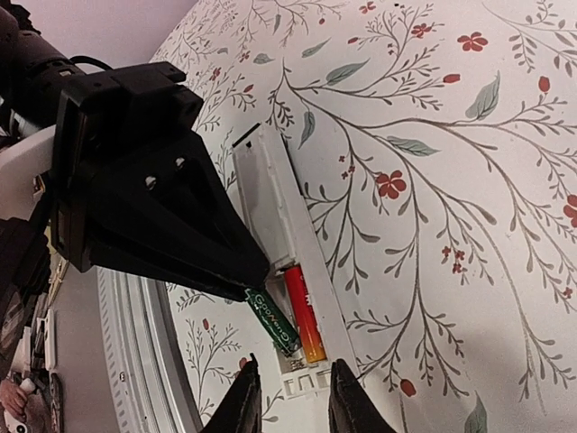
**Looking at this photo, what's the depth of the point at (113, 411)? No need to be exact.**
10 inches

**Along the viewing direction, how far away is the point at (486, 38)? No need to be exact.**
5 inches

**Am I right that the point at (538, 124) is closer to the camera than the point at (442, 104), or not?**
yes

**What is the distance between the point at (57, 42) and the point at (512, 71), measured point to point? No need to be exact.**
30 inches

**Which one's nearer, the point at (512, 71) or the point at (231, 333)?**
the point at (512, 71)

**does the camera sit more than 8 inches from the point at (57, 42)**
yes

**Let me check the distance from the point at (538, 124) to the point at (113, 411). No need to be exact.**
17 inches

**Please give distance of the point at (442, 104) from the point at (231, 333). No need to be exact.**
7 inches

